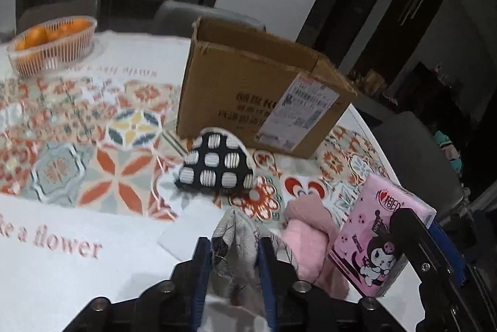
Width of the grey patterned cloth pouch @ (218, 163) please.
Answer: 82 millimetres.
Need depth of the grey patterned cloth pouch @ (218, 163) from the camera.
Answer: 262 millimetres.
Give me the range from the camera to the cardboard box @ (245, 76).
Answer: 248 millimetres.
